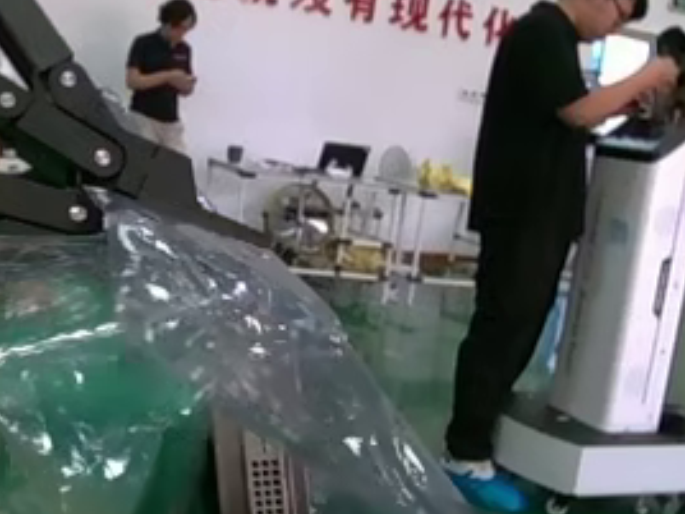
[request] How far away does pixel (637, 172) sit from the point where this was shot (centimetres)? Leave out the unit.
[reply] 296.8
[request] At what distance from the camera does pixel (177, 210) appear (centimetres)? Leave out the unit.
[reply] 24.9
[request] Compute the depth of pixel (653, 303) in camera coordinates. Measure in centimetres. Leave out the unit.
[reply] 304.2
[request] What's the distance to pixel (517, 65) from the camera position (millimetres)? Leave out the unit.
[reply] 2975
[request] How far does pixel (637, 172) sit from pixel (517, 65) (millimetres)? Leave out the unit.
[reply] 464
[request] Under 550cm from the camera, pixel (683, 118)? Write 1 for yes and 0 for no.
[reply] 1
